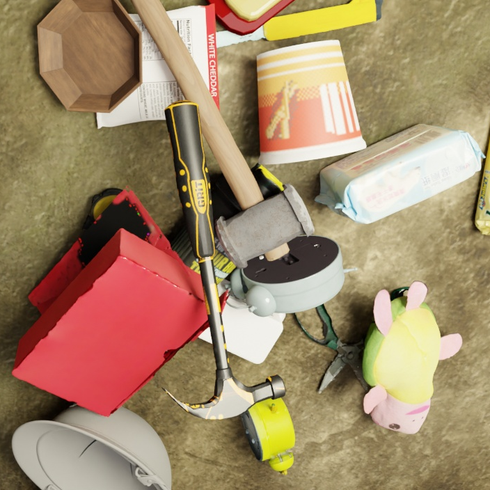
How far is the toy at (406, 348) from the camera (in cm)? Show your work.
Endpoints: (422, 282), (388, 429)
True size: about 20.2 cm
Size in the image = sqrt((422 - 388)^2 + (429 - 282)^2) = 151 px
Focal length: about 640 px
Depth = focal length * true size / size in the image = 640 * 20.2 / 151 = 85.6 cm
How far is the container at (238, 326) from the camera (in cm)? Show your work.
Endpoints: (204, 330), (266, 358)
True size: about 8.8 cm
Size in the image = sqrt((266 - 204)^2 + (358 - 330)^2) = 68 px
Depth = focal length * true size / size in the image = 640 * 8.8 / 68 = 82.8 cm
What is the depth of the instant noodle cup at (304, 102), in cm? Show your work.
Endpoints: (310, 42), (310, 160)
True size: about 13.5 cm
Size in the image = 160 - 42 = 118 px
Depth = focal length * true size / size in the image = 640 * 13.5 / 118 = 73.2 cm
